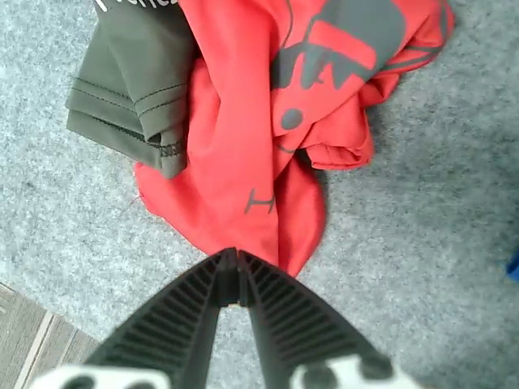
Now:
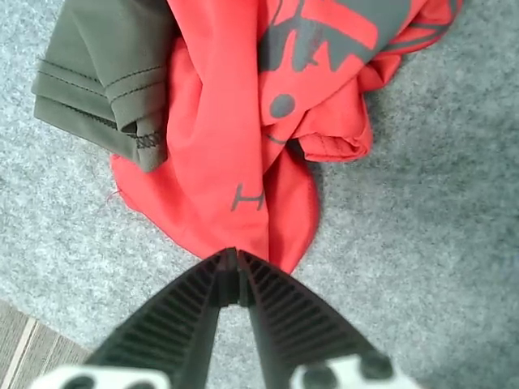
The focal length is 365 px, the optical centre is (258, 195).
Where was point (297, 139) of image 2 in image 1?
[304, 149]
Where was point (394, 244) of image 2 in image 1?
[395, 247]
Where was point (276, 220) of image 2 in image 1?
[285, 223]
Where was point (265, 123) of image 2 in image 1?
[276, 134]
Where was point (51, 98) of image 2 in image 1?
[83, 112]
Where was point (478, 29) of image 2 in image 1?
[470, 50]
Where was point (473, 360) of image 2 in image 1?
[471, 358]
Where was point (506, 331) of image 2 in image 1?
[503, 331]
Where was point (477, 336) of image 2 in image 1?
[475, 335]
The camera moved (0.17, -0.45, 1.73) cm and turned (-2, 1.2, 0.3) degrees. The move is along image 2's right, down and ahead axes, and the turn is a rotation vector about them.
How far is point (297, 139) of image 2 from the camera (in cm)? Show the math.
In image 1: (304, 149)
Lens distortion: small
With the camera's turn undone = (304, 149) rotated by (2, -1.2, -0.3) degrees = (296, 136)
Parallax in y = 136 - 139 = -3 px, too small to triangulate
Depth ≈ 18.1 cm
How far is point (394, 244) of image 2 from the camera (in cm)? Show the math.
In image 1: (395, 247)
Lens distortion: small
With the camera's turn undone = (395, 247) rotated by (2, -1.2, -0.3) degrees = (386, 233)
Parallax in y = 233 - 244 = -11 px
Pixels from centre = 233 - 195 = 38 px
Depth = (focal length × move down - pixels from centre × move ahead) / parallax = (365 × (-0.45) - 38 × 1.73) / (-11) = (-164.25 - 65.74) / (-11) = -229.99 / (-11) = 20.9 cm
